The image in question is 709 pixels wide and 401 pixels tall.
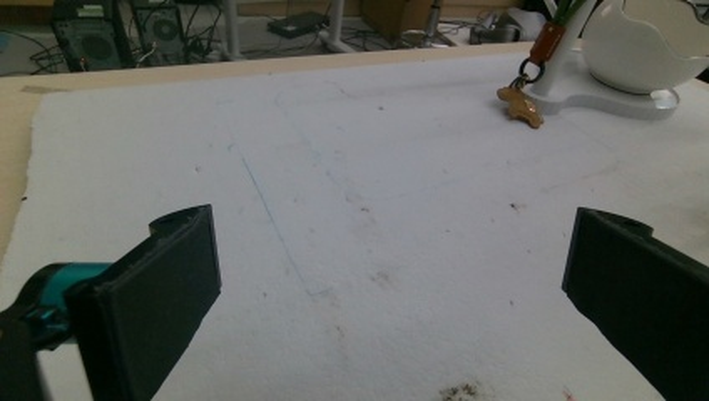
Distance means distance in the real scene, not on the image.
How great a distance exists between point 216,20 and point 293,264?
80.92 inches

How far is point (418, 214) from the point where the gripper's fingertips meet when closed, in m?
0.142

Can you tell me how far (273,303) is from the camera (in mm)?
189

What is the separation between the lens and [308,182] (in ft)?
0.855

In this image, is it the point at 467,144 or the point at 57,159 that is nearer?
the point at 57,159

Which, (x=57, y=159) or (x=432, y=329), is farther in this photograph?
(x=57, y=159)

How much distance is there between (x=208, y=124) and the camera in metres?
0.298

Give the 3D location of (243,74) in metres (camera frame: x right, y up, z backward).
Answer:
(-0.116, 0.132, -0.378)

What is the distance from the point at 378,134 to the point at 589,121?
0.252m

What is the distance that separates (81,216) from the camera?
0.213 meters

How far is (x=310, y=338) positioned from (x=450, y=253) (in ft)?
0.339

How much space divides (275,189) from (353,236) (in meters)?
0.066

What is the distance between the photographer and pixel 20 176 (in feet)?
0.811

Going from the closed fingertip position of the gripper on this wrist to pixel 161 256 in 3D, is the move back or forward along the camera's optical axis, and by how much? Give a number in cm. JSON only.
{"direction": "back", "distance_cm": 5.0}

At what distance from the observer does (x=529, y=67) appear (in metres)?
0.389

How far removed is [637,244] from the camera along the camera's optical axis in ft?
0.230

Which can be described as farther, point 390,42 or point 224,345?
point 390,42

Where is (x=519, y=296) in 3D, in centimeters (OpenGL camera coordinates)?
(9.7, -5.6, -21.2)

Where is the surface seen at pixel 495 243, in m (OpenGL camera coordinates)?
(0.094, -0.028, -0.241)

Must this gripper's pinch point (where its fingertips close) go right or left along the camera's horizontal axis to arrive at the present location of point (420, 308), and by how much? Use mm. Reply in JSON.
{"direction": "right", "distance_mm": 26}

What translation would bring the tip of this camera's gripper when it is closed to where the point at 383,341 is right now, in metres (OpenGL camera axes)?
(0.005, -0.063, -0.068)

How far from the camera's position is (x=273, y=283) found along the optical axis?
19.7 centimetres

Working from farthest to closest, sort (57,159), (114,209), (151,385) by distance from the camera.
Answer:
(57,159) > (114,209) > (151,385)

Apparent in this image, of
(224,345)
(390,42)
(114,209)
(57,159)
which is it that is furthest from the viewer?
(390,42)

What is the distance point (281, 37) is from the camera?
208.3 cm

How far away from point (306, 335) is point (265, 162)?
0.139m

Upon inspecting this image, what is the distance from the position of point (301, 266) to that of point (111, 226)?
0.114 metres
